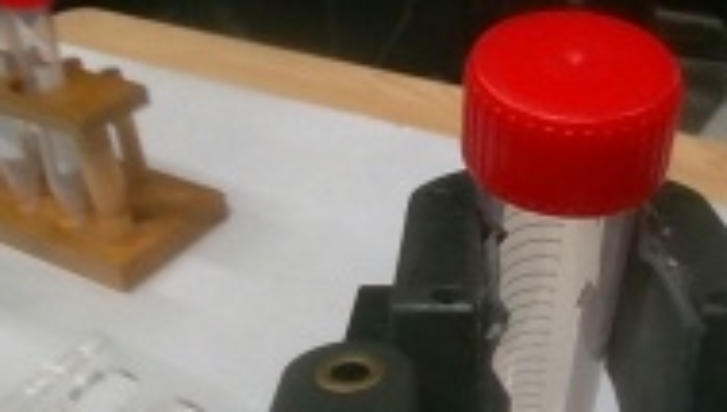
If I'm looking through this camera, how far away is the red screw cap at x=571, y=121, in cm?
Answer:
It's about 6.2 cm away.
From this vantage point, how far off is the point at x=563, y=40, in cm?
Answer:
About 7.0 cm.
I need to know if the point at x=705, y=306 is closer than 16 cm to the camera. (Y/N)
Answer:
Y.
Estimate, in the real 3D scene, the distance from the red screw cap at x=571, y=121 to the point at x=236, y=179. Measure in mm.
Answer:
398 mm or so.
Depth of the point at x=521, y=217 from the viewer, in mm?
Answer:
71 mm from the camera.
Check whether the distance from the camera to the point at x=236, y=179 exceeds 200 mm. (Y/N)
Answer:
Y.
